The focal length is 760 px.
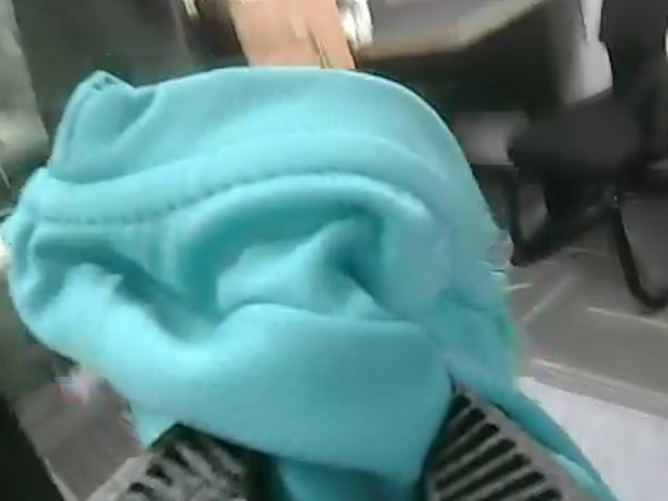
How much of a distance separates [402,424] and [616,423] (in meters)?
0.435

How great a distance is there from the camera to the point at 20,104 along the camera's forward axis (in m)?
2.052

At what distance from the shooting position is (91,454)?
172.3 centimetres

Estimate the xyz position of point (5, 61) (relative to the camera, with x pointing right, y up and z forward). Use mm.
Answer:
(-841, 488, 2024)

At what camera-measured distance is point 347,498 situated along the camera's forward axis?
10.2cm

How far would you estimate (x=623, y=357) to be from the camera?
149.5 cm

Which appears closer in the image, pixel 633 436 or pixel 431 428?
pixel 431 428

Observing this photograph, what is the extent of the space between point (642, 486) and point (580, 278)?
4.520 ft

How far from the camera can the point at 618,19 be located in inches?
64.93

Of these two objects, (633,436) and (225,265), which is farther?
(633,436)

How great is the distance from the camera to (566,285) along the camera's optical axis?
175.0 centimetres

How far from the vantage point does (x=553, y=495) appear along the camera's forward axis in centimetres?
9.0

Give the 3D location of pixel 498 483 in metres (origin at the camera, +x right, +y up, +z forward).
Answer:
(0.020, -0.029, 0.093)

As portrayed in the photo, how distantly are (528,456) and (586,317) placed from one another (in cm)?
163.2

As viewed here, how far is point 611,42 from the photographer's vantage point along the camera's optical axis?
168.8 centimetres

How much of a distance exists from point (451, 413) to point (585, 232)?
1.906 m

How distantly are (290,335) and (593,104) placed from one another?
1.848 meters

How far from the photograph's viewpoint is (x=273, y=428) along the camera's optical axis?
96mm

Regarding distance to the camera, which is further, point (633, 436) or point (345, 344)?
point (633, 436)

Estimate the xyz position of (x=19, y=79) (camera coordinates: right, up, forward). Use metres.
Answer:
(-0.817, 0.446, 2.049)
